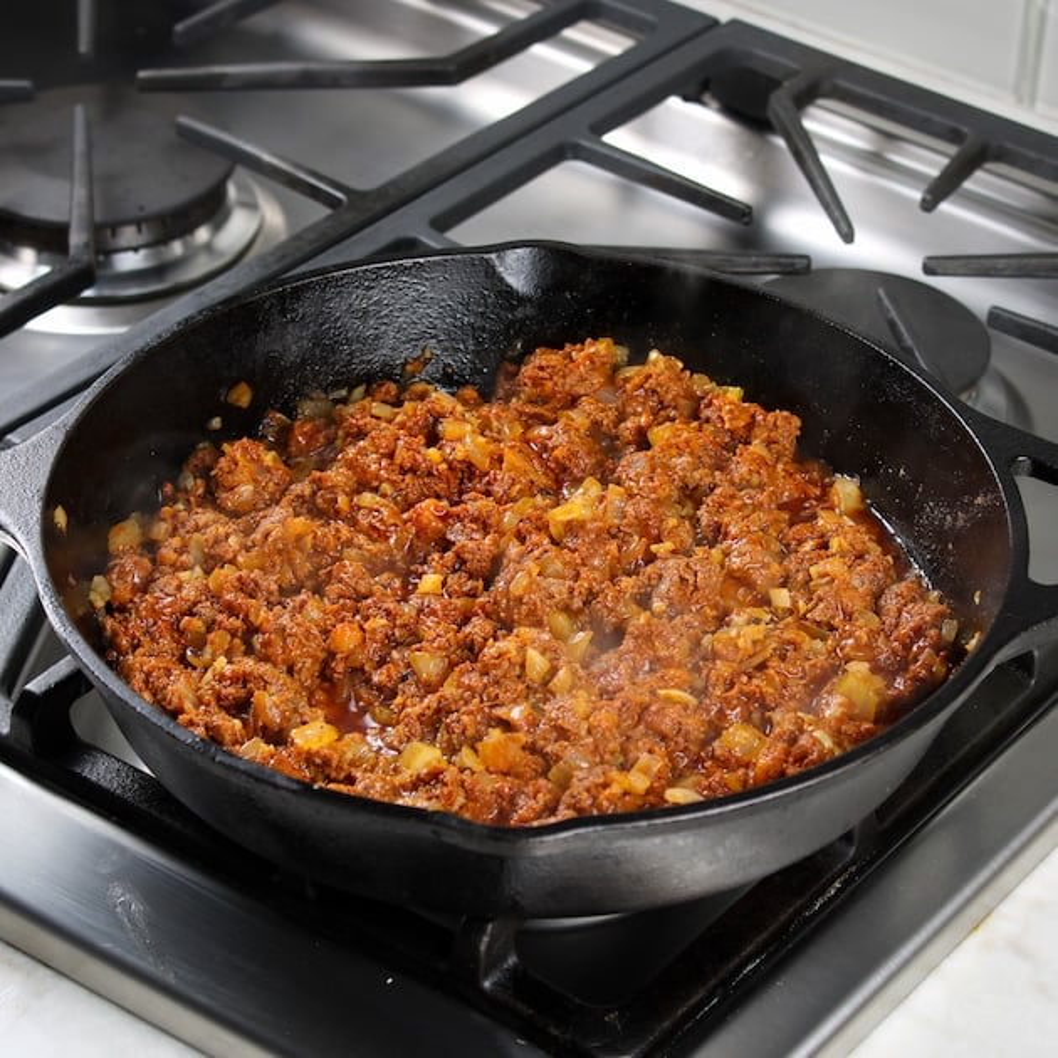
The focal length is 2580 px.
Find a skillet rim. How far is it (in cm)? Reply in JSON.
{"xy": [575, 825], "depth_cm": 73.9}
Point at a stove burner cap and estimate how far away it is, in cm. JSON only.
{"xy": [909, 326], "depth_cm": 104.8}
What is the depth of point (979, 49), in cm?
120.2
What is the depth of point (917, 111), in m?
1.147
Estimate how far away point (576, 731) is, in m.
0.851
